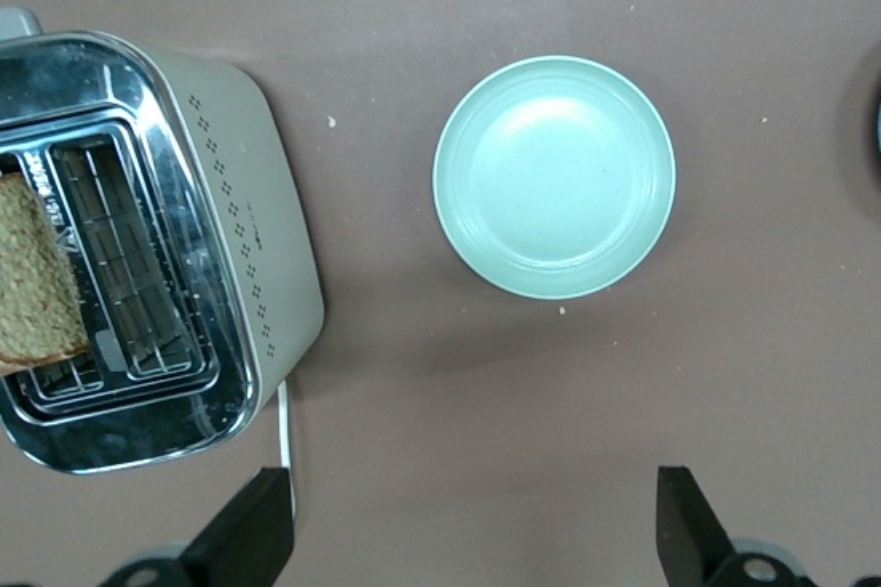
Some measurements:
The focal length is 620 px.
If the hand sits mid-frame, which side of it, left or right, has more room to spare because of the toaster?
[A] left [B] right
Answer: B
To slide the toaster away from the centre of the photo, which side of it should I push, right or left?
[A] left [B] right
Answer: B
